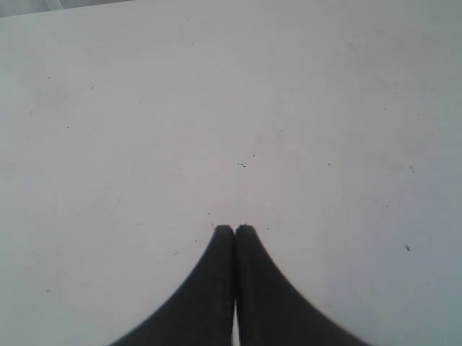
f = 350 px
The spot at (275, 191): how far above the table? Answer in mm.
It's 0 mm up.
